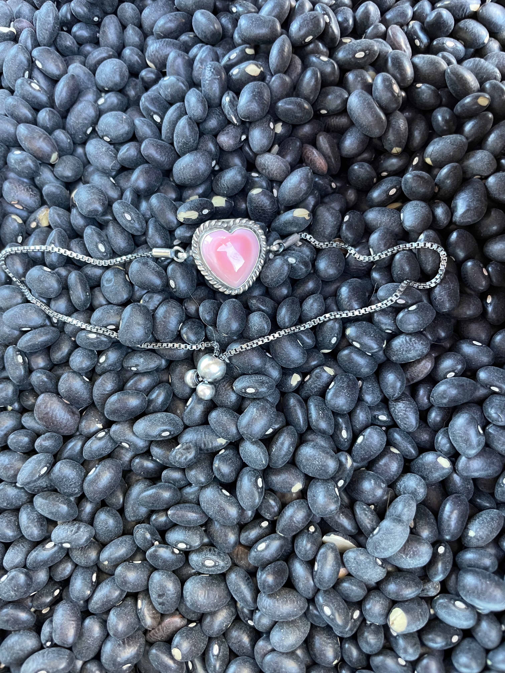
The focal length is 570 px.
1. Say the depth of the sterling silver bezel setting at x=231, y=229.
0.141 m
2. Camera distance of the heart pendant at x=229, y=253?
0.139 m
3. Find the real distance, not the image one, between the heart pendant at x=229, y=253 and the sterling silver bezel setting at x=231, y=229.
0.006 m
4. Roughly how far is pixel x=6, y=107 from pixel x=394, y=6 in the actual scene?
0.108 m
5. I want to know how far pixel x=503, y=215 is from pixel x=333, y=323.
0.049 m
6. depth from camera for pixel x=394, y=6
0.158 m
